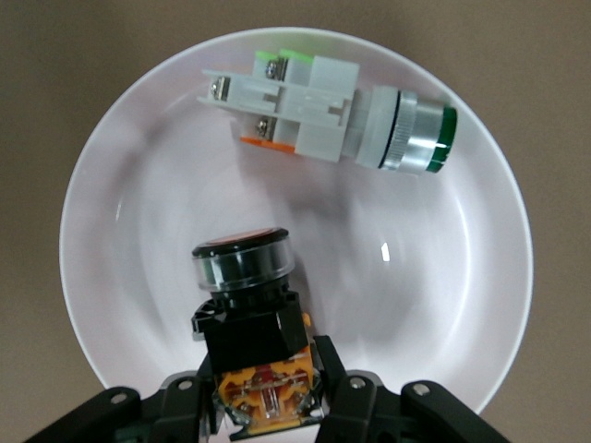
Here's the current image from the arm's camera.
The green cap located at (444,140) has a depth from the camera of 0.113m.
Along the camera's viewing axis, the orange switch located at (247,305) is 0.115m out.
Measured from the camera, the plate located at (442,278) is 0.146m away.
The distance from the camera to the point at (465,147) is 0.127m.
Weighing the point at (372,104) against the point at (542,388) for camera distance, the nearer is the point at (372,104).
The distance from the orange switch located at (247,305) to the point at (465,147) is 0.094m.
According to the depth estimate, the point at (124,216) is 0.157m from the camera.
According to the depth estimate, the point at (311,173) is 0.148m from the camera.
